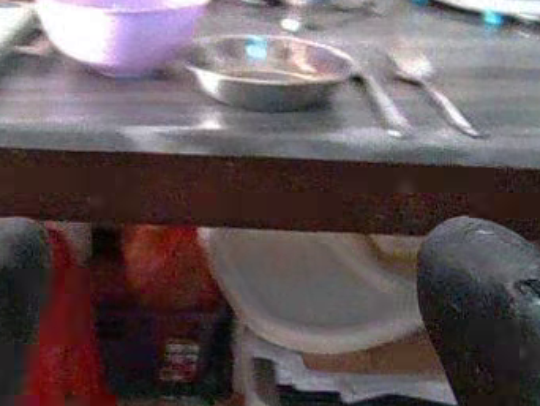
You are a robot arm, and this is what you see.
The range from the camera to the spot at (296, 293) is 96.7 cm.
The 3D distance between the spot at (430, 242) and the spot at (223, 147) comes to 34.1 cm.
Looking through the camera, the spot at (430, 242) is about 10.2 cm away.
The distance separating the spot at (296, 293) and the spot at (269, 326) is roughly 8.7 cm.
The estimated depth of the spot at (223, 147) from the camera is 43.6 cm.
Relative to the camera, the spot at (176, 356) sits at a depth of 110.5 cm.
With the spot at (48, 101) set to zero depth, the spot at (269, 326) sits at 43.8 cm.
Seen from the camera, the spot at (248, 139) lies at a depth of 43.7 cm.
